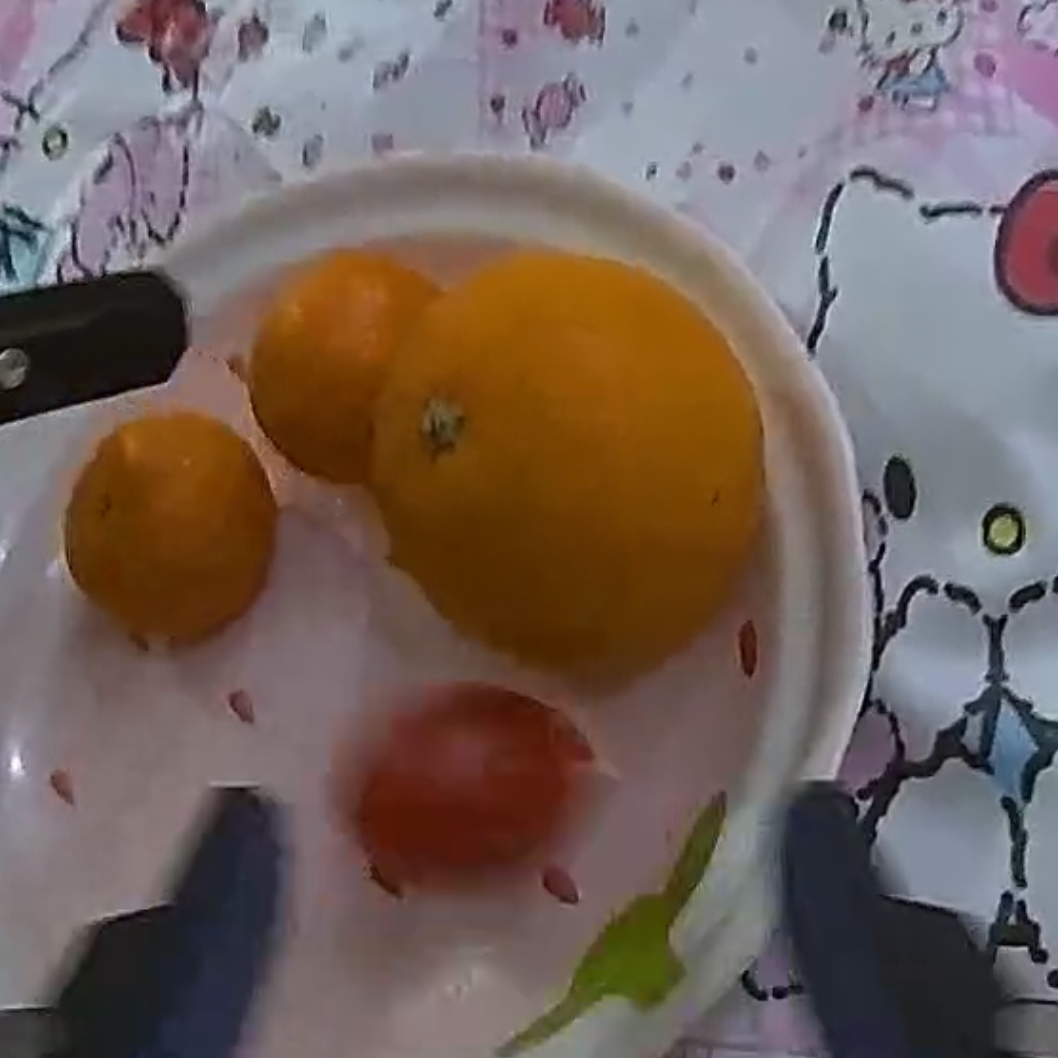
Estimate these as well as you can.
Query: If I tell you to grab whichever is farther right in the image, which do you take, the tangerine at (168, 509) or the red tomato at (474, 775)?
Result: The red tomato.
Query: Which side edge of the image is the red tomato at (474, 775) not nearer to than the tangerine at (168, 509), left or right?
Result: Left.
